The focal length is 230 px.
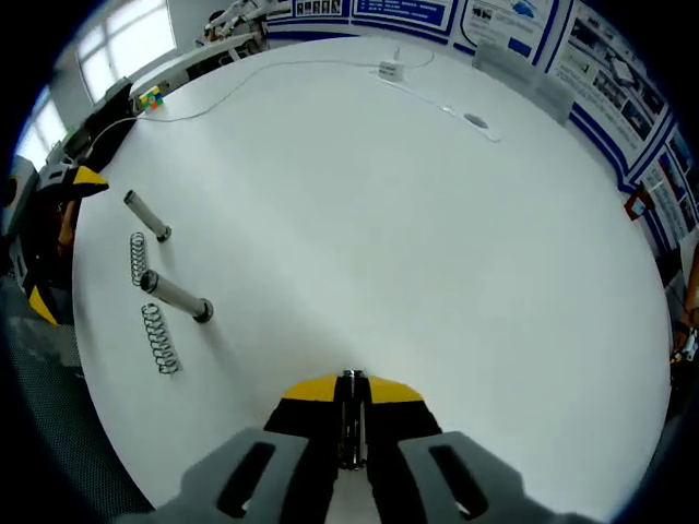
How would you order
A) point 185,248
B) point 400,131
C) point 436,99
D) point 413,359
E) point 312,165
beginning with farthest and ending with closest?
point 436,99 > point 400,131 > point 312,165 > point 185,248 > point 413,359

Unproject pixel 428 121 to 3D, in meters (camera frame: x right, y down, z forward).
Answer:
(0.095, -0.188, 0.238)

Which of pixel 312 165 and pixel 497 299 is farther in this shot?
pixel 312 165

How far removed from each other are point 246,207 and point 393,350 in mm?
150

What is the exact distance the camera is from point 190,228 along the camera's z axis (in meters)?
0.154

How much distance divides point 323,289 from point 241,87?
16.16 inches

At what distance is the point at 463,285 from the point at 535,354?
0.087m

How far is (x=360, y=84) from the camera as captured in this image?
0.916ft

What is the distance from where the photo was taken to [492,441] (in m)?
0.102

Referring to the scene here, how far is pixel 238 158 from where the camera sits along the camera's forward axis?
0.189 m

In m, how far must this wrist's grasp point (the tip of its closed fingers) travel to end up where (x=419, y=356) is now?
0.037

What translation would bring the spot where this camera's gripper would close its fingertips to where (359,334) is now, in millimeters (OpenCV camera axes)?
(0, -24, 6)

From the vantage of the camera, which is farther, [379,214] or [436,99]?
[436,99]

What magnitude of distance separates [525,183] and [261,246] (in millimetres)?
294

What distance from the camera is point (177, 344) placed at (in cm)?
11.8

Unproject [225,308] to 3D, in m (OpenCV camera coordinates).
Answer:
(-0.083, 0.025, 0.131)

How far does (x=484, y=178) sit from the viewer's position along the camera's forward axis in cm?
19.9

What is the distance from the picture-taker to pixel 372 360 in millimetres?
125

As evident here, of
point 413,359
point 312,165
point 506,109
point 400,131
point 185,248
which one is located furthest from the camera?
point 506,109

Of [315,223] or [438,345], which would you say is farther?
[315,223]

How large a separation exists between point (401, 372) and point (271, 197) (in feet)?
0.518

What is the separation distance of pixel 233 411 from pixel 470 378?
14.9 cm

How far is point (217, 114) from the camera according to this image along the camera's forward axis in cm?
23.7

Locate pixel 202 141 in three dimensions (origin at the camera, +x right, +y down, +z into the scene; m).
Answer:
(-0.188, -0.159, 0.207)

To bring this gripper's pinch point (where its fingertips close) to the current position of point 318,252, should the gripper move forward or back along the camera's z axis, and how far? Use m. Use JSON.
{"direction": "forward", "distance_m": 0.026}

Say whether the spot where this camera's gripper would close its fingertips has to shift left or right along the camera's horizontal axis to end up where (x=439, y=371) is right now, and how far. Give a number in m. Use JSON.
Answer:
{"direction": "right", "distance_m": 0.048}

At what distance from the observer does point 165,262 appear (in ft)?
0.462
